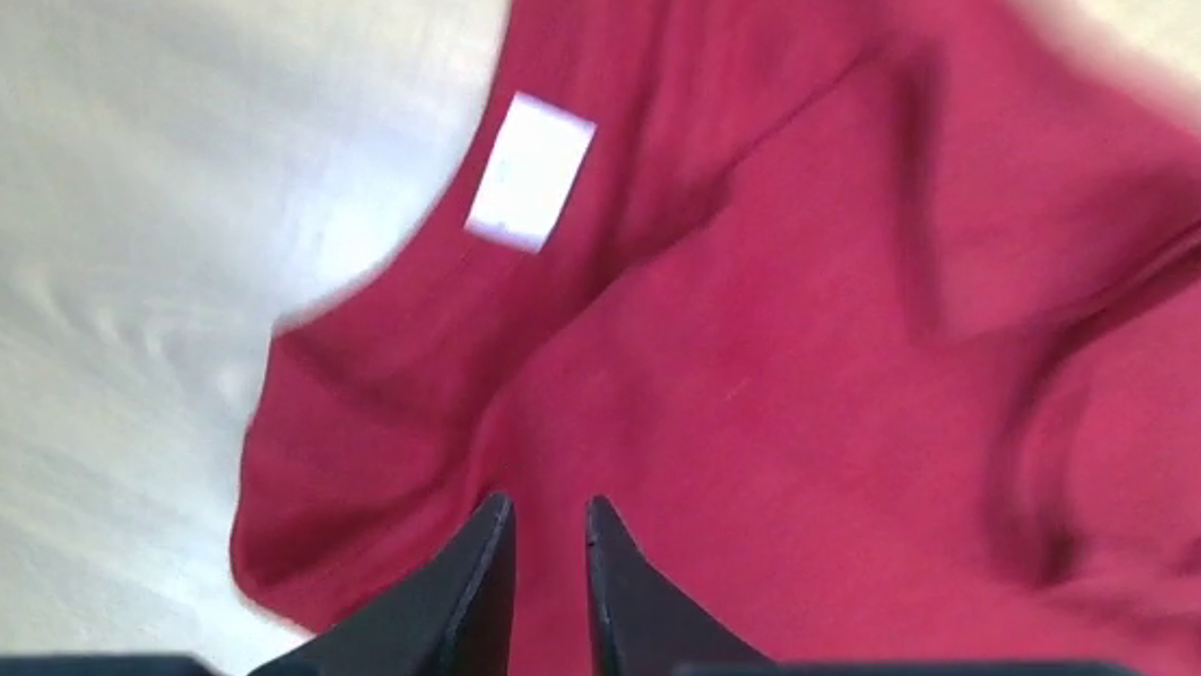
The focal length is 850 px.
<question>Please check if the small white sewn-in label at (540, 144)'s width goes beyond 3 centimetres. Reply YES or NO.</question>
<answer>NO.</answer>
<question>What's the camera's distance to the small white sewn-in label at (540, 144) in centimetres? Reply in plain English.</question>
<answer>The small white sewn-in label at (540, 144) is at a depth of 19.8 centimetres.</answer>
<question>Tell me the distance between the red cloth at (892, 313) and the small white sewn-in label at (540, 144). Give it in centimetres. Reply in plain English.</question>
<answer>As the crow flies, the red cloth at (892, 313) to the small white sewn-in label at (540, 144) is 9.9 centimetres.</answer>
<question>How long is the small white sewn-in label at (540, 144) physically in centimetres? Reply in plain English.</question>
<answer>At full length, the small white sewn-in label at (540, 144) measures close to 3.3 centimetres.</answer>
